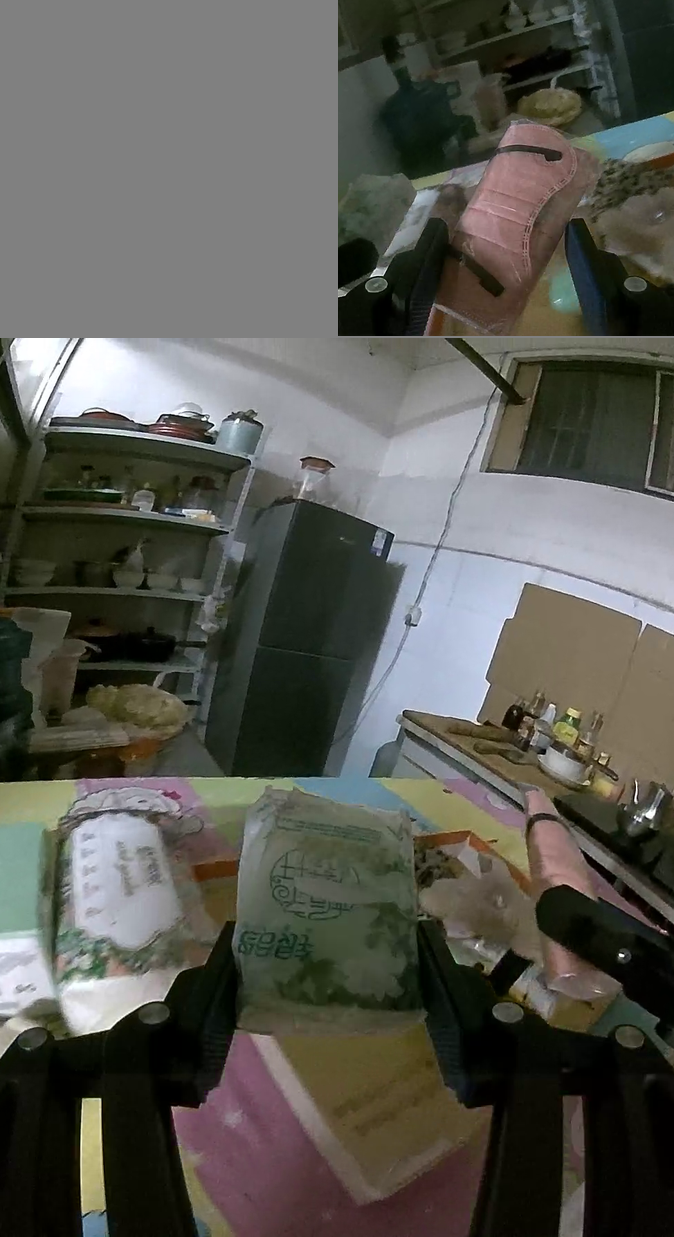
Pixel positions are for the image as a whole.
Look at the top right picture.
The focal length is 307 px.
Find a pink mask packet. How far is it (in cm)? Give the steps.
Pixel: (520, 223)
Endpoints: (468, 203), (554, 251)
Apparent size = sqrt((554 - 468)^2 + (251 - 203)^2) = 98 px
Physical size: about 3.9 cm
Depth = focal length * physical size / apparent size = 307 * 3.9 / 98 = 12.2 cm
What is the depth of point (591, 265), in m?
0.088
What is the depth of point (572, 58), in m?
2.062
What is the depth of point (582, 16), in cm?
179.7
